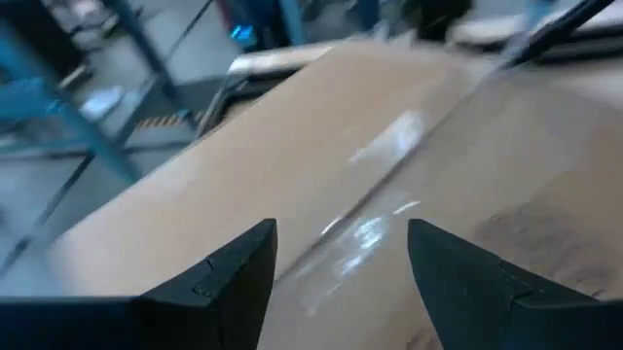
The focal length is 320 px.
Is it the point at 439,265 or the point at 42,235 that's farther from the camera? the point at 42,235
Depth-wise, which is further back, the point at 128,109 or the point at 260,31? the point at 260,31
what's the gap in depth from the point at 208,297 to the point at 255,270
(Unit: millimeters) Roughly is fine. ~22 mm
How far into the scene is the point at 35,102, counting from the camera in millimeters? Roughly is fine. ~1066 mm
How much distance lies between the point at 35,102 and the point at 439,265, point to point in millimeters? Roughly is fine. ~1420 mm
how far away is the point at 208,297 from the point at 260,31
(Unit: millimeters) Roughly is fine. ~2623 mm
